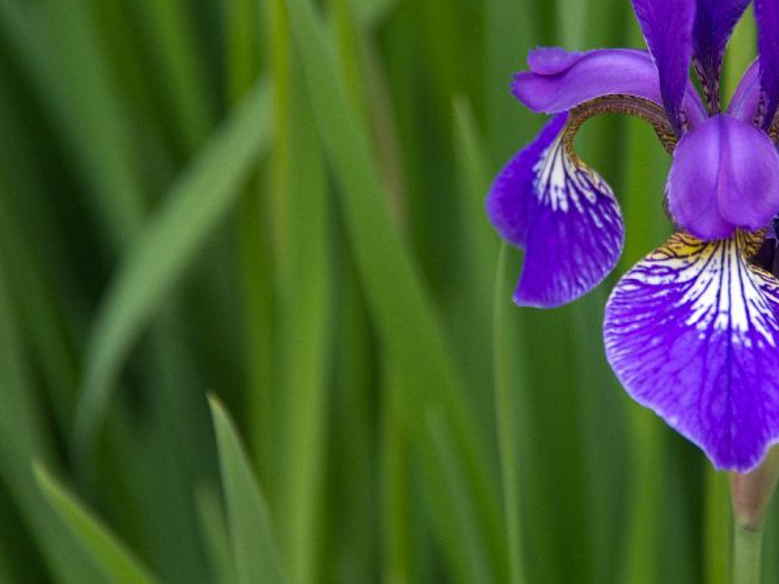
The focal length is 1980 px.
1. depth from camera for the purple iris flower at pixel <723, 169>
I'd estimate 27.2 centimetres.
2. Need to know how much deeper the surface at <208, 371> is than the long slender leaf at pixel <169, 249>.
It's 10.1 centimetres farther away.
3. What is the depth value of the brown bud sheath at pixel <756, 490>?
That's 29.6 centimetres.
